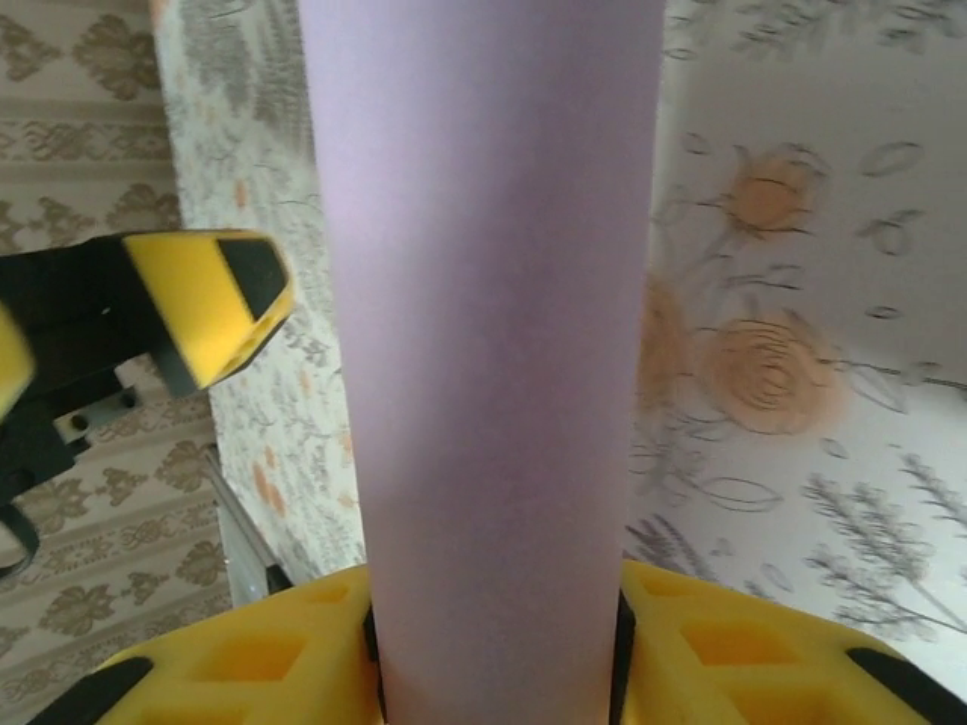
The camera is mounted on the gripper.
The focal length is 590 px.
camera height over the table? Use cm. Approx. 12.4 centimetres.
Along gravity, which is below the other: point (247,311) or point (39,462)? Point (247,311).
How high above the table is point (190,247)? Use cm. Approx. 8.0 centimetres.
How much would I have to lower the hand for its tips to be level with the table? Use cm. Approx. 7.6 centimetres.
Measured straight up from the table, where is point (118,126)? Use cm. Approx. 3.0 centimetres.
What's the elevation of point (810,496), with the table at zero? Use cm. Approx. 0.0 centimetres.
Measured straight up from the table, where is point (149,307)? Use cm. Approx. 9.3 centimetres.
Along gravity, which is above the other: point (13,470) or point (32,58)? Point (13,470).
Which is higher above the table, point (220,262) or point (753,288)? Point (220,262).
